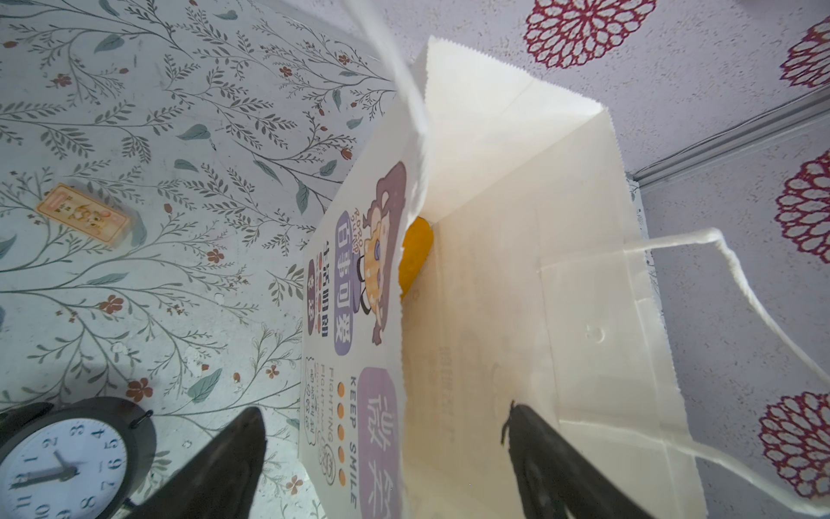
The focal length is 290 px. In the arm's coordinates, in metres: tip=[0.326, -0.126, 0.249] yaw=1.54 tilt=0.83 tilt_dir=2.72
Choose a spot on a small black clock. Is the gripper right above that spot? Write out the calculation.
Small black clock: at (76, 455)
Going straight down, the gripper lands at: (388, 424)
Offset right in the image ≈ -0.159 m
Offset up in the image ≈ -0.048 m
Image right, in the arm's axes = (cos(yaw), sin(yaw)) = (cos(1.54), sin(1.54)) = (0.031, 1.000)
Image up, in the arm's axes = (-sin(yaw), cos(yaw)) = (-1.000, 0.031)
Move = offset right × image right + offset up × image up = -0.159 × (0.031, 1.000) + (-0.048) × (-1.000, 0.031) = (0.043, -0.160) m
New position = tip + move = (0.326, -0.126) + (0.043, -0.160) = (0.369, -0.286) m
Distance to move = √(0.043² + (-0.160)²) = 0.166 m
Lined up (within 0.02 m)? 0.166 ≥ 0.02, so no
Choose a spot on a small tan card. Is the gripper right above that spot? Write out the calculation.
Small tan card: at (67, 206)
Going straight down, the gripper lands at: (388, 424)
Offset right in the image ≈ -0.209 m
Offset up in the image ≈ 0.137 m
Image right, in the arm's axes = (cos(yaw), sin(yaw)) = (cos(1.54), sin(1.54)) = (0.031, 1.000)
Image up, in the arm's axes = (-sin(yaw), cos(yaw)) = (-1.000, 0.031)
Move = offset right × image right + offset up × image up = -0.209 × (0.031, 1.000) + 0.137 × (-1.000, 0.031) = (-0.143, -0.205) m
New position = tip + move = (0.326, -0.126) + (-0.143, -0.205) = (0.183, -0.331) m
Distance to move = √((-0.143)² + (-0.205)²) = 0.250 m
Lined up (within 0.02 m)? 0.250 ≥ 0.02, so no
